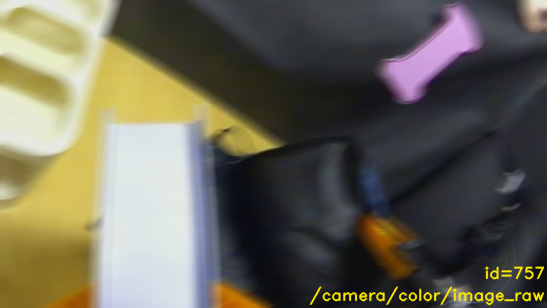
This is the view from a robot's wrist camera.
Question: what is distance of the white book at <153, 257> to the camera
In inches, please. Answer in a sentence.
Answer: Along the camera's viewing axis, the white book at <153, 257> is 4 in out.

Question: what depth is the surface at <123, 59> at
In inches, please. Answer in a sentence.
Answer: Seen from the camera, the surface at <123, 59> lies at a depth of 21 in.

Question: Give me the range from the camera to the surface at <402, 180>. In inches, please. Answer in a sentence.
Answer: The surface at <402, 180> has a depth from the camera of 34 in.

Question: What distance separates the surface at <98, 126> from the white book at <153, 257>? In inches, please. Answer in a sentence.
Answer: The real-world distance between the surface at <98, 126> and the white book at <153, 257> is approximately 15 in.

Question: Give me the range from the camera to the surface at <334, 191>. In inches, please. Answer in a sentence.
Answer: In this image, the depth of the surface at <334, 191> is roughly 17 in.

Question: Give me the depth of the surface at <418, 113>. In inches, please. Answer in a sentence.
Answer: Relative to the camera, the surface at <418, 113> sits at a depth of 31 in.

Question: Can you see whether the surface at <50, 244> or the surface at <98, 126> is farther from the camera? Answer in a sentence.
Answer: Of the surface at <50, 244> and the surface at <98, 126>, the camera is farther from the surface at <98, 126>.

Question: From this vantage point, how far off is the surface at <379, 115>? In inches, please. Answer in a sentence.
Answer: In camera coordinates, the surface at <379, 115> has a depth of 31 in.

